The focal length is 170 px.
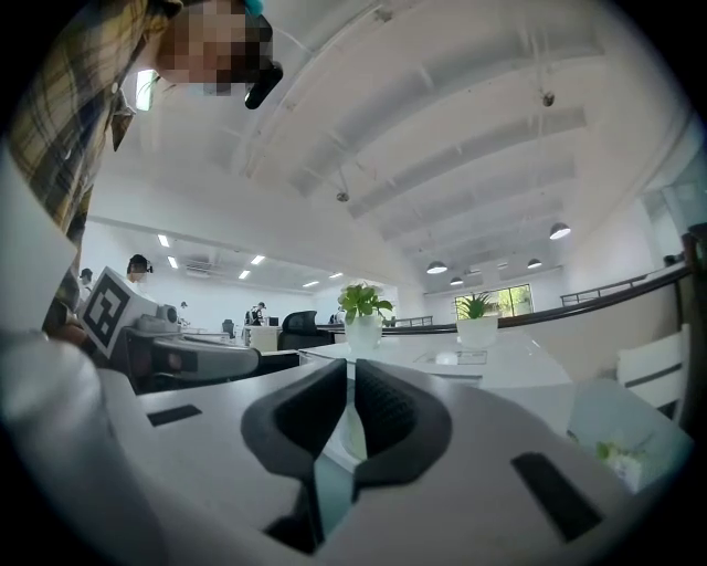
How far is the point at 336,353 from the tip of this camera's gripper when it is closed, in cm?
22.6

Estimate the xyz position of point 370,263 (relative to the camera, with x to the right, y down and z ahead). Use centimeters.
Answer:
(42.0, -42.2, 437.6)

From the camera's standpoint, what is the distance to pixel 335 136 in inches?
78.69

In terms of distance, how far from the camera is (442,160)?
242.8 cm

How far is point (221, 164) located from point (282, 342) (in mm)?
2919

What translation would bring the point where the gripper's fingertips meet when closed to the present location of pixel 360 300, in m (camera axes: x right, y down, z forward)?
(0.019, -0.012, 0.225)

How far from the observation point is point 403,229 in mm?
4328

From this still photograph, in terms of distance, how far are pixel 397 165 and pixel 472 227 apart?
106.31 inches

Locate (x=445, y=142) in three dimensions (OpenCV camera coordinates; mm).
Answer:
(1490, -2254, 2061)

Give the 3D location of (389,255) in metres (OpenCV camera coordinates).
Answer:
(1.057, -0.721, 4.984)

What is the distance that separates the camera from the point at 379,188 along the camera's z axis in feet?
10.340

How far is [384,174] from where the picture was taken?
2824mm

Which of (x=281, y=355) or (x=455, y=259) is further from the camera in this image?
(x=455, y=259)

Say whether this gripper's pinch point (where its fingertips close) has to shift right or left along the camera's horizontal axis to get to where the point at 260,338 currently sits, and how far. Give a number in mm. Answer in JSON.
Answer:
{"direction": "left", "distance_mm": 906}

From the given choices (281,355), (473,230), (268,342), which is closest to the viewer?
(281,355)

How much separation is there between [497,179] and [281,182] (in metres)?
4.292

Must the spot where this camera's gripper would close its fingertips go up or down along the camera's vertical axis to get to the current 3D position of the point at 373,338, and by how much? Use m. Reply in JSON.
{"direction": "down", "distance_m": 0.065}

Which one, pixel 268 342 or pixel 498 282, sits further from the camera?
pixel 498 282

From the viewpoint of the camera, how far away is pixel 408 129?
1.919 meters

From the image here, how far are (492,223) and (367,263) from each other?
3488 mm

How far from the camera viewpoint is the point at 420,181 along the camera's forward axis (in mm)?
2867

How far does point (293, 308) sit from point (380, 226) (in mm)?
3850

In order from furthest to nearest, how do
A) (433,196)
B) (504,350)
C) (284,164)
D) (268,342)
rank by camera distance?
(433,196)
(284,164)
(268,342)
(504,350)

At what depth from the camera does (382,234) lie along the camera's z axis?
15.333 ft

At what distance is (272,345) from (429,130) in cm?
353.3

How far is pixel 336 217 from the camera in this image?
375.1 centimetres

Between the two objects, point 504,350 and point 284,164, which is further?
point 284,164
